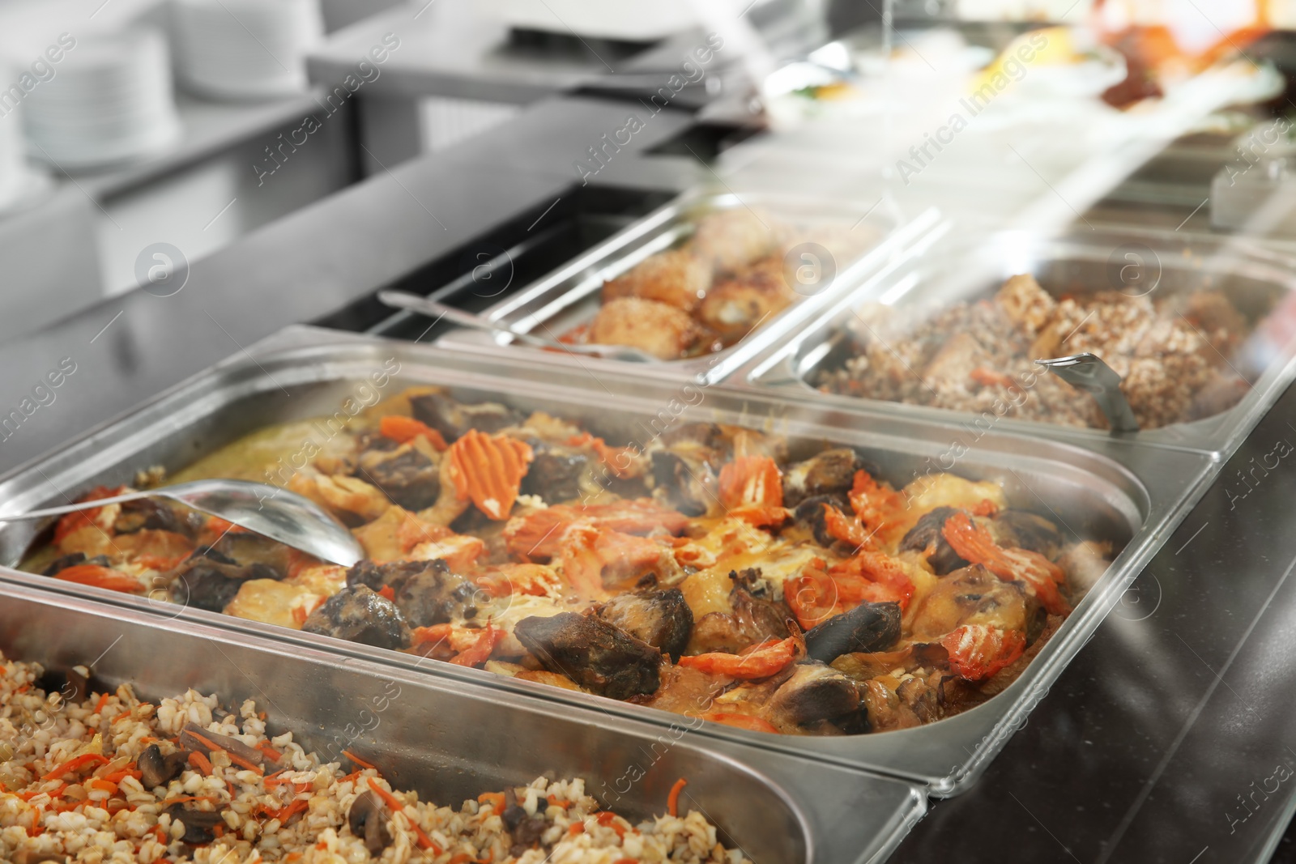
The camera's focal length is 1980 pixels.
Which is closer to where the photo was taken from, the metal serving tray at column 667, row 232 or the sliced carrot at column 489, row 470?
=> The nearer one is the sliced carrot.
The roasted meat chunk at column 593, row 653 or the serving spoon at column 509, row 330: which one is farther away from the camera?
=> The serving spoon is farther.
